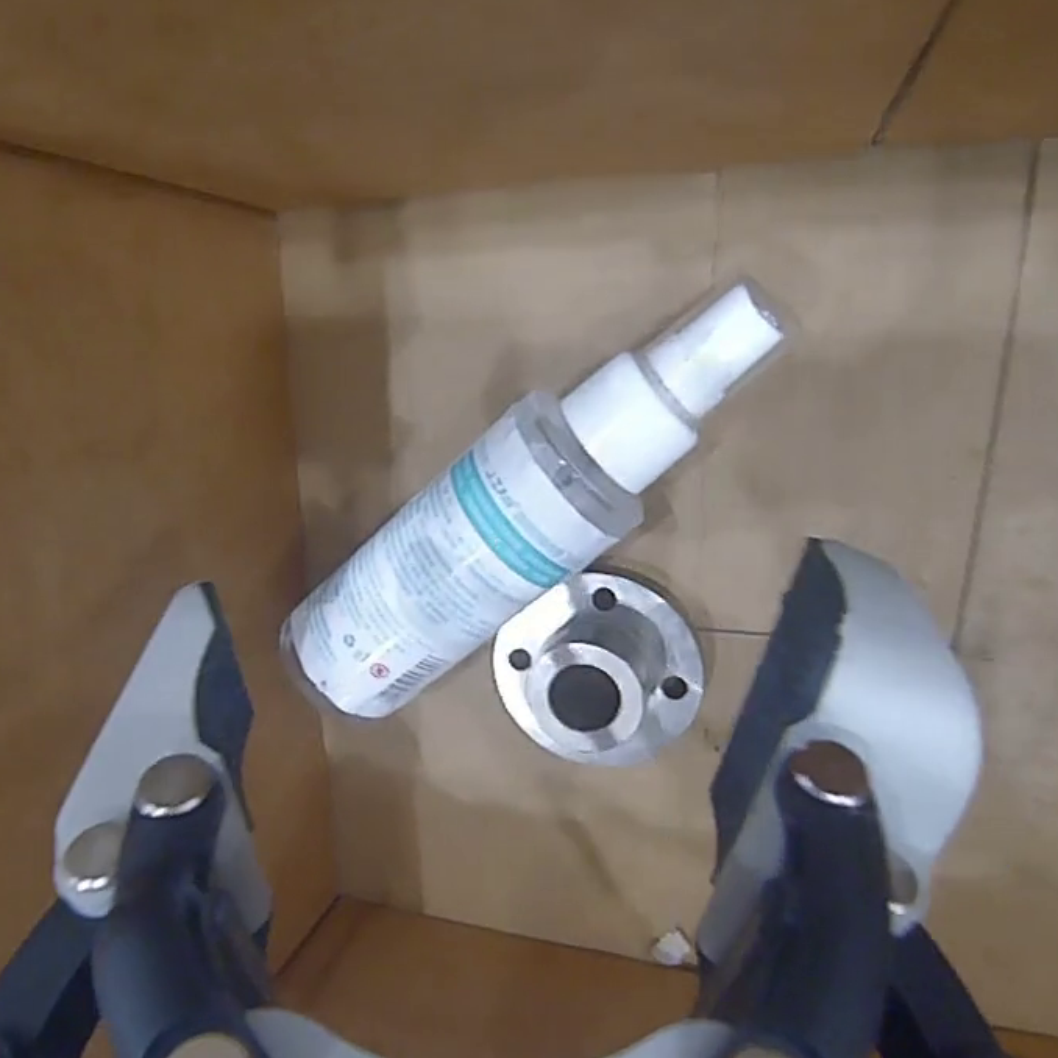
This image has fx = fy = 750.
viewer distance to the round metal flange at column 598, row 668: 18.4 cm
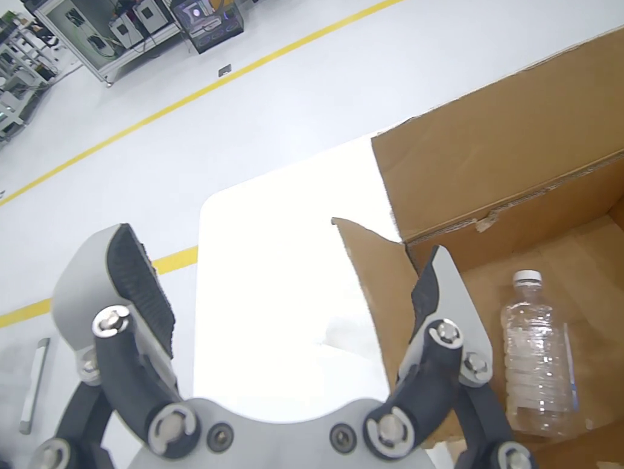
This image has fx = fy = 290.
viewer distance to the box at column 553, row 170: 26.8 cm
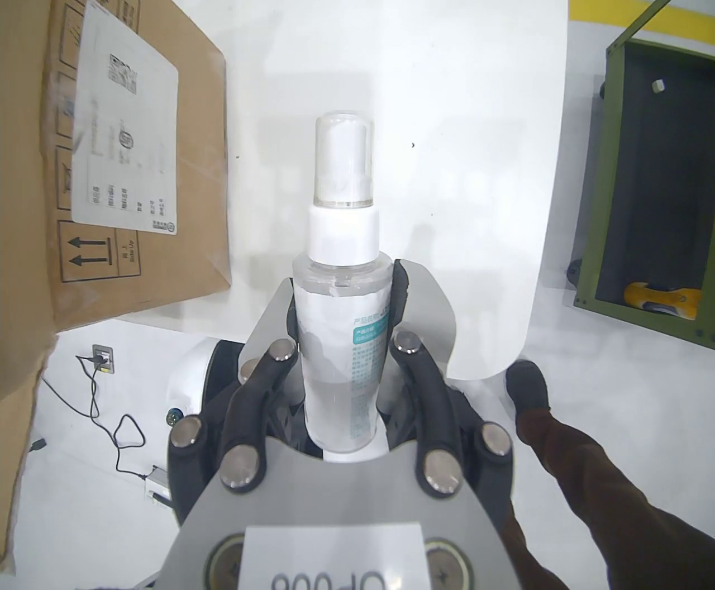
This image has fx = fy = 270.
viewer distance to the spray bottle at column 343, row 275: 9.3 cm
